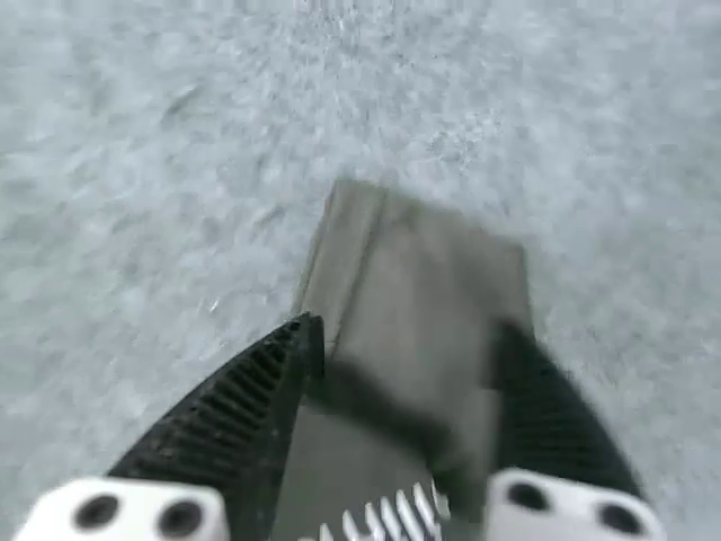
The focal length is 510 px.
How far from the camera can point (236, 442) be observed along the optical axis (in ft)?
0.30

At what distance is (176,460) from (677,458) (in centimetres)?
23.1

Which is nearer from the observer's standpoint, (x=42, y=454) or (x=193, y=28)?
(x=193, y=28)

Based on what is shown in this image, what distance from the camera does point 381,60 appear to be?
0.17 m

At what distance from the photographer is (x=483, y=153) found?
0.591 feet

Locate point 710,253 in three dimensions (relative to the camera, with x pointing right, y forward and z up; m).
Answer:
(0.136, 0.196, 0.004)

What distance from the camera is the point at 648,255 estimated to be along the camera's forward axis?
195mm

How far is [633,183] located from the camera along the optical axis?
7.33 inches

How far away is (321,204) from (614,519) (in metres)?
0.13

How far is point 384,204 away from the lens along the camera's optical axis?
0.584 feet

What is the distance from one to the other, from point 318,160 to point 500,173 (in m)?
0.07

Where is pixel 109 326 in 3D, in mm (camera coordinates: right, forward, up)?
(-92, 192, -23)

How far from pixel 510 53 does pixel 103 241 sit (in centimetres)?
15.4

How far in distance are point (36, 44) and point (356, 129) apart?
0.343 feet

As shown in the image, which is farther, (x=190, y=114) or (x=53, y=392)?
(x=53, y=392)

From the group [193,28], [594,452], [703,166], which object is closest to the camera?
[594,452]

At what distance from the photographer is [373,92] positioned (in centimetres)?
17.2

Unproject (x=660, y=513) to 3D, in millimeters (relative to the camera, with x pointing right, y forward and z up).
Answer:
(143, 238, -116)

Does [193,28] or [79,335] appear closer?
[193,28]

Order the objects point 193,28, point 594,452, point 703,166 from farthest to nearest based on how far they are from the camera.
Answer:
point 703,166, point 193,28, point 594,452

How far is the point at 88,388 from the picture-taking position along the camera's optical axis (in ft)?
0.66

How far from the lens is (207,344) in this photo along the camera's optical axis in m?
0.20

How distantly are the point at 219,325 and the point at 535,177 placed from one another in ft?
0.42
